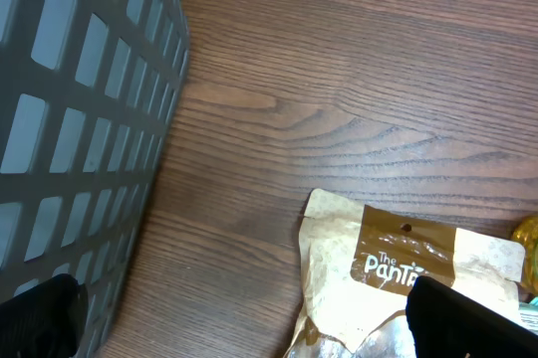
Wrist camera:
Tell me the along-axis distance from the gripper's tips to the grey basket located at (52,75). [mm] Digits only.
48

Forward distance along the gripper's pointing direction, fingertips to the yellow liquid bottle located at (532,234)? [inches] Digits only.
4.7

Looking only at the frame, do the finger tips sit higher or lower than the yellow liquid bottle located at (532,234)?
lower

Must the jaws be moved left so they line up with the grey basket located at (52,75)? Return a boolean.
true

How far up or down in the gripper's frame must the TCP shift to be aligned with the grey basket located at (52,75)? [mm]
56 up

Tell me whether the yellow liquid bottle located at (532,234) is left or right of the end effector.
right

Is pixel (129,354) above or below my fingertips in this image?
below

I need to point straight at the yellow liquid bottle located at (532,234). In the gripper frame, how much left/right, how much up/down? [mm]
214 right, then 64 down

